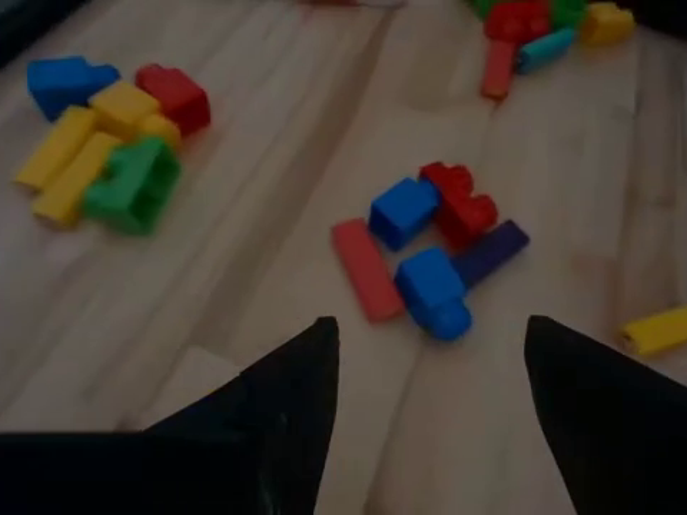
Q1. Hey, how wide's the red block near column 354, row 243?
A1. Around 26 mm, I'd say.

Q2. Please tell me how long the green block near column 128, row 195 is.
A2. It's 70 mm long.

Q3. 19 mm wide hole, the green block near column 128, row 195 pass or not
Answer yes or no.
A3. no

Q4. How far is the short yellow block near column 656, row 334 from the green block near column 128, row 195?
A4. Somewhere around 374 mm.

